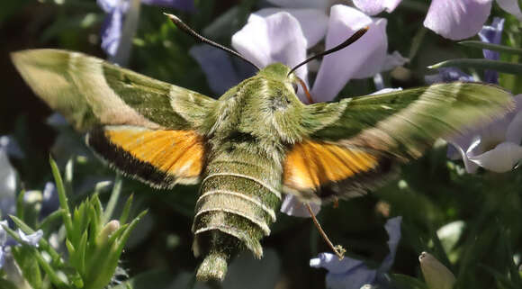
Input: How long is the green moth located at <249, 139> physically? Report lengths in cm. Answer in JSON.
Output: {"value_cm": 3.7}
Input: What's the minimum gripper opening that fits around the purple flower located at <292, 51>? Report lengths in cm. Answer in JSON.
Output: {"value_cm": 1.8}
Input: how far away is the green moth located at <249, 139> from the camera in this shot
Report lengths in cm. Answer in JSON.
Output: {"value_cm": 8.7}
